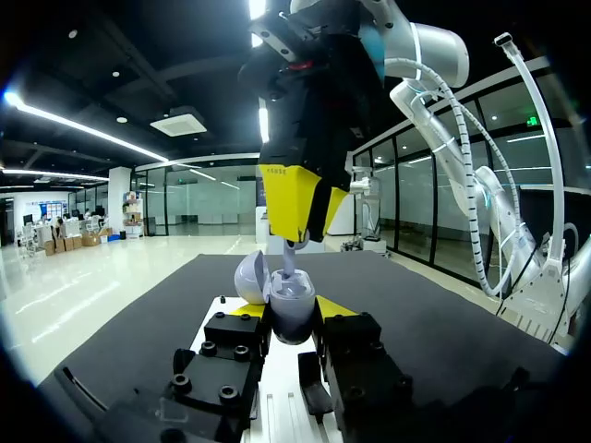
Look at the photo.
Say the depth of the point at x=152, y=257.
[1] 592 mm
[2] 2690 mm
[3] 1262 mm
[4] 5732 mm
[2] 2690 mm
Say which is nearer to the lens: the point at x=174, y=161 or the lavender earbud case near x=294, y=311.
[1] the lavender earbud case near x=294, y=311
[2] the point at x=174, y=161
[1] the lavender earbud case near x=294, y=311
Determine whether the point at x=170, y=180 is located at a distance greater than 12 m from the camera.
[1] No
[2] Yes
[1] No
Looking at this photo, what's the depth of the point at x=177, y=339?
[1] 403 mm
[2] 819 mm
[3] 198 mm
[3] 198 mm
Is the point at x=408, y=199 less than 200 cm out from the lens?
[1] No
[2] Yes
[1] No
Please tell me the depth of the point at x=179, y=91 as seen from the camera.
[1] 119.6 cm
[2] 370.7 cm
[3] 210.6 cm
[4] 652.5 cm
[3] 210.6 cm
